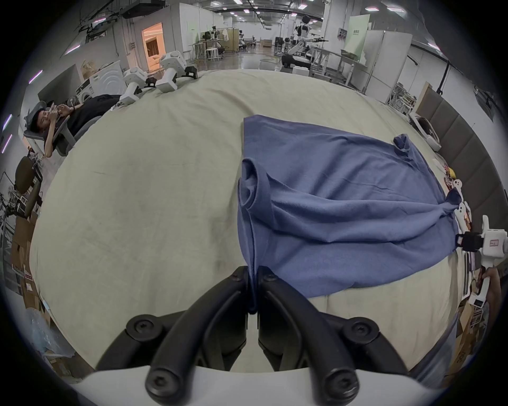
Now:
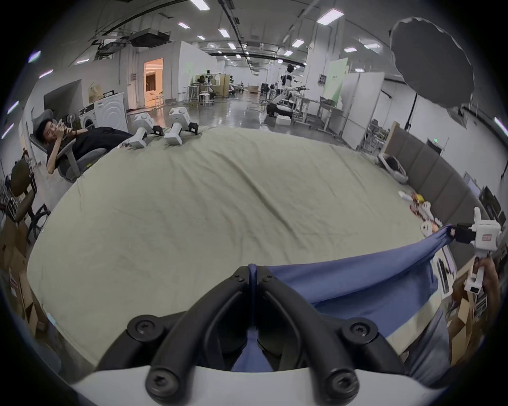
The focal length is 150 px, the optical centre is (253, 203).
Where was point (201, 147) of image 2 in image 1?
[197, 88]
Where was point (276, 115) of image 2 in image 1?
[292, 66]
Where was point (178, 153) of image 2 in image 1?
[170, 97]
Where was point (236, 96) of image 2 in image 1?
[248, 50]
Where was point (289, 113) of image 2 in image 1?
[307, 64]
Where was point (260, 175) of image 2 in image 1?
[269, 108]
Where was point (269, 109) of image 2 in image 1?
[285, 60]
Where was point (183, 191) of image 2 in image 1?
[164, 133]
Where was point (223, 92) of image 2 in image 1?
[232, 46]
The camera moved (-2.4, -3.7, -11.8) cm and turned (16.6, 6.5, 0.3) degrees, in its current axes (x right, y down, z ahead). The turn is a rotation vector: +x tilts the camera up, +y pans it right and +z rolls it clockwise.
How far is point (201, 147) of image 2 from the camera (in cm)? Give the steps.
Same point in image 1: (197, 88)
Lens distortion: too large to triangulate
Depth ≈ 60.5 cm
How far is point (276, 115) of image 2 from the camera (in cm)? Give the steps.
Same point in image 1: (292, 66)
Lens distortion: too large to triangulate
Depth ≈ 342.2 cm
